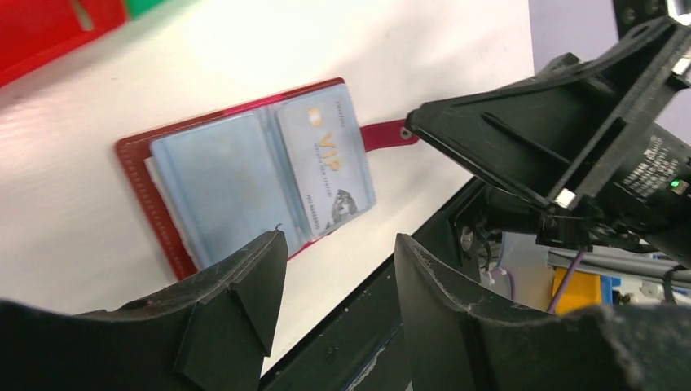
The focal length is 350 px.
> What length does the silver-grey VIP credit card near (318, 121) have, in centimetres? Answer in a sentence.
Judging from the image, the silver-grey VIP credit card near (318, 121) is about 9.4 cm long.
